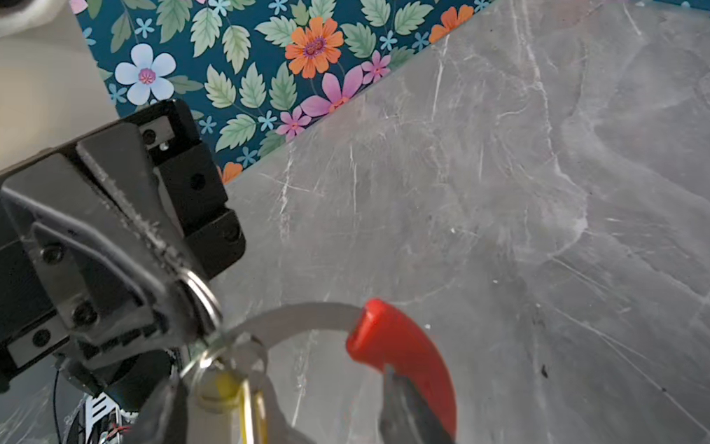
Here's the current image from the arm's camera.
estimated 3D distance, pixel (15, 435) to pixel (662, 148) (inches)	28.9
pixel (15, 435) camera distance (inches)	20.7
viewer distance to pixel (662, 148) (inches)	19.9
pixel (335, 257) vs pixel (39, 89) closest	pixel (39, 89)
